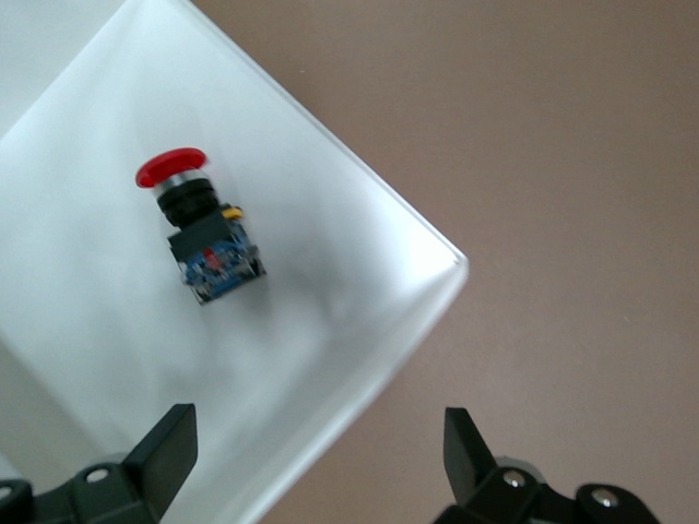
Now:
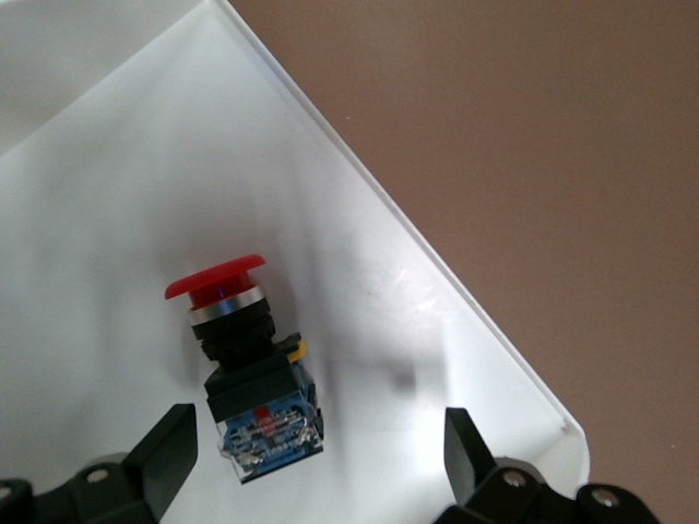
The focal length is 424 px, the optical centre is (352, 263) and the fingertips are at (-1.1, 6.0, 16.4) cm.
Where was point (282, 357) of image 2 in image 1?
[218, 213]
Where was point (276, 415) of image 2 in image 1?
[218, 254]
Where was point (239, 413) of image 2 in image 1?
[193, 254]
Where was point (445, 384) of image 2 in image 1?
[356, 233]
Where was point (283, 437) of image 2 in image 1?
[225, 269]
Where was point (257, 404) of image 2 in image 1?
[204, 247]
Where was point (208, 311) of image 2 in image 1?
[162, 186]
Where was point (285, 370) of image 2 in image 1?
[220, 221]
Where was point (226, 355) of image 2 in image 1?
[180, 215]
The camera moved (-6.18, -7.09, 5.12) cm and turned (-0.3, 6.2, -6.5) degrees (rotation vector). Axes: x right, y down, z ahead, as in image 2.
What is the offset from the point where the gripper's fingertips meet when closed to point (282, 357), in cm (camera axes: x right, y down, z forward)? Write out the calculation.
Same point in image 1: (218, 213)
Lens distortion: small
Without the rotation = (218, 213) rotated by (0.3, -6.2, 6.5) degrees = (173, 191)
Shift in y = 191 - 357 = -166 px
Pixels from centre = 191 - 263 = -72 px
Depth = (focal length * move down - pixels from centre * move ahead) / shift = (424 * (-7.09) - (-72) * 5.12) / (-166) = (-3006.16 - (-368.64)) / (-166) = -2637.52 / (-166) = 15.9 cm
Right of the camera = (x - centre x) * depth / focal length = (282 - 352) * 15.9 / 424 = -2.6 cm
Down from the camera = (y - centre y) * depth / focal length = (357 - 263) * 15.9 / 424 = 3.5 cm
From the fingertips = (right, down, depth) - fingertips = (-2.6, 3.5, 15.9) - (-1.1, 6.0, 16.4) = (-1.5, -2.5, -0.5) cm
Between the fingers? no
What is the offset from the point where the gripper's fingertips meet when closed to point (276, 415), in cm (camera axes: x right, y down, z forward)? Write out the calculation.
Same point in image 1: (218, 254)
Lens distortion: small
Without the rotation = (218, 254) rotated by (0.3, -6.2, 6.5) degrees = (168, 233)
Shift in y = 233 - 415 = -182 px
Pixels from centre = 233 - 263 = -30 px
Depth = (focal length * move down - pixels from centre * move ahead) / shift = (424 * (-7.09) - (-30) * 5.12) / (-182) = (-3006.16 - (-153.6)) / (-182) = -2852.56 / (-182) = 15.7 cm
Right of the camera = (x - centre x) * depth / focal length = (276 - 352) * 15.7 / 424 = -2.8 cm
Down from the camera = (y - centre y) * depth / focal length = (415 - 263) * 15.7 / 424 = 5.6 cm
From the fingertips = (right, down, depth) - fingertips = (-2.8, 5.6, 15.7) - (-1.1, 6.0, 16.4) = (-1.7, -0.4, -0.7) cm
Between the fingers? yes
